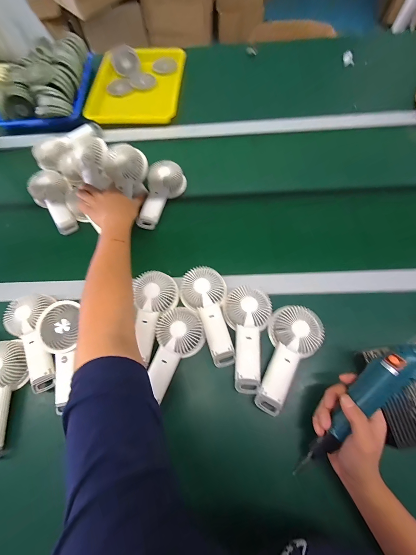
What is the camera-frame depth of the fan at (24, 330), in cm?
44.3
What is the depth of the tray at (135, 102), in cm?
71.6
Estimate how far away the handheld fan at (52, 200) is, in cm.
56.0
